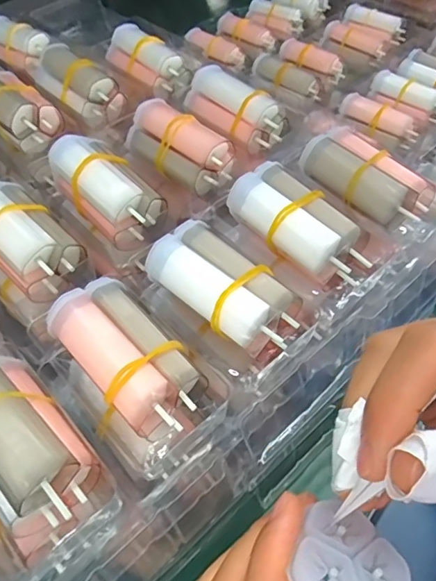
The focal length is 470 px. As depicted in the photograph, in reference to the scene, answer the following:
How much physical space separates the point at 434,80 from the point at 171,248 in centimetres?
34.4

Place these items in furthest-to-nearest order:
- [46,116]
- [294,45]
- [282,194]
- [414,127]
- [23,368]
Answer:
[294,45] > [414,127] > [46,116] > [282,194] > [23,368]

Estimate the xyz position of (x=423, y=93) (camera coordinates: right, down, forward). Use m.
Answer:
(0.175, -0.167, 0.401)

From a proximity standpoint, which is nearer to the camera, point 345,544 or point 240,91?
point 345,544

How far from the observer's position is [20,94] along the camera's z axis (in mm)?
296

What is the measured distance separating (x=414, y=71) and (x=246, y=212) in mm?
304

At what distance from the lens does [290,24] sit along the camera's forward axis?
19.85 inches

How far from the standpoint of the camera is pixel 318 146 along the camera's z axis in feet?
0.83

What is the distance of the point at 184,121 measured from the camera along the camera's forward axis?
10.45 inches

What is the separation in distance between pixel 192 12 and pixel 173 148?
5.094ft

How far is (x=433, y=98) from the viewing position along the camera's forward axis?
1.314 feet

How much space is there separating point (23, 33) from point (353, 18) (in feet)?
1.11

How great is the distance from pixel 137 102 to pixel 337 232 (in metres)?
0.19

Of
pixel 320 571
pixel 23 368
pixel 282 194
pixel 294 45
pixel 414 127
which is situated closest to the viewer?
pixel 320 571

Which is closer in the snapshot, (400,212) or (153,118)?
(400,212)

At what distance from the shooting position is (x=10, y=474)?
0.16 meters

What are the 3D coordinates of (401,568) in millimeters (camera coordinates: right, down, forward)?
(56, 84, 142)

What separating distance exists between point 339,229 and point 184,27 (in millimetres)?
1635

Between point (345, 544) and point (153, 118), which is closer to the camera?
point (345, 544)

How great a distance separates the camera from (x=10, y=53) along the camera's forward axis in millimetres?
361

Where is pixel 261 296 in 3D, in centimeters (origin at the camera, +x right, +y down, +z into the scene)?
(1.8, 0.2, 19.7)

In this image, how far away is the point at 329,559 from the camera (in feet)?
0.46

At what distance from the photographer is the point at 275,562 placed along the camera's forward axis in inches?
5.45
